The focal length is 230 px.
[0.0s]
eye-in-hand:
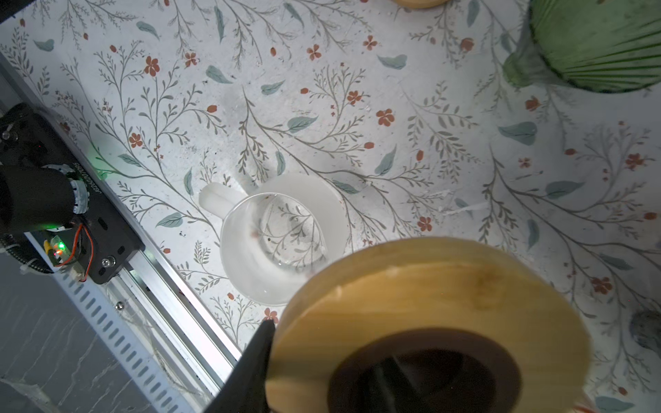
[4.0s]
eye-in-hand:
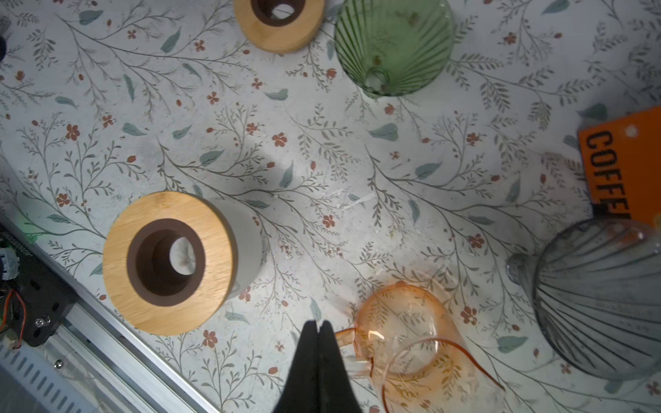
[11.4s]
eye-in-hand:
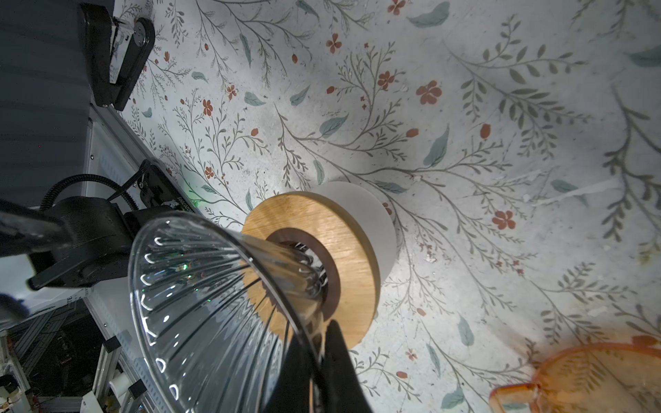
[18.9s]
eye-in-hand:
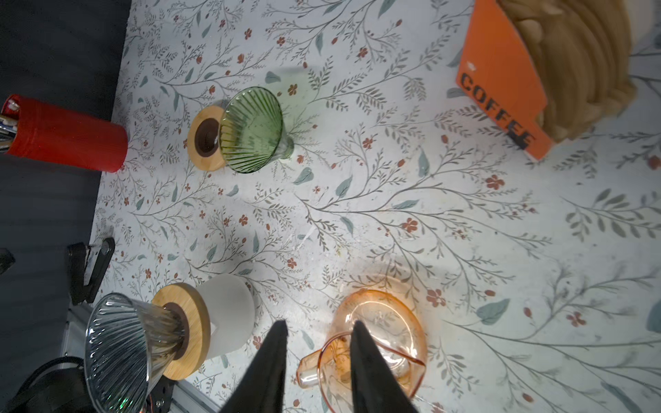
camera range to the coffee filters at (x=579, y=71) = 160 millimeters
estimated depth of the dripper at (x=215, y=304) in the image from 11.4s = 132 millimeters
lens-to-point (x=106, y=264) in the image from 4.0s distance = 174 millimeters
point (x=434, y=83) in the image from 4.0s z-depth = 262 millimeters
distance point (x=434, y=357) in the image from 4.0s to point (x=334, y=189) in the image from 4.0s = 204 millimeters
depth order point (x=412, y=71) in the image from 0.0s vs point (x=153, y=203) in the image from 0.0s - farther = point (x=153, y=203) in the image from 0.0s
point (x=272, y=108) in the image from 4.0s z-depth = 272 millimeters
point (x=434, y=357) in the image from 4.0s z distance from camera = 253 millimeters
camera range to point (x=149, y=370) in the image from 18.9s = 209 millimeters
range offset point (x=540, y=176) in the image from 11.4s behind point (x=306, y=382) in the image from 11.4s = 96 millimeters
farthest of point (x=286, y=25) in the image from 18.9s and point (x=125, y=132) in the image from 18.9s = point (x=125, y=132) in the image from 18.9s
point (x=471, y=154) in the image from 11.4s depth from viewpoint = 173 millimeters
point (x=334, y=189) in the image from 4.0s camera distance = 265 millimeters
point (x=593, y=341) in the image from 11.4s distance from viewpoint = 159 millimeters
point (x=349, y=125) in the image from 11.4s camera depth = 213 millimeters
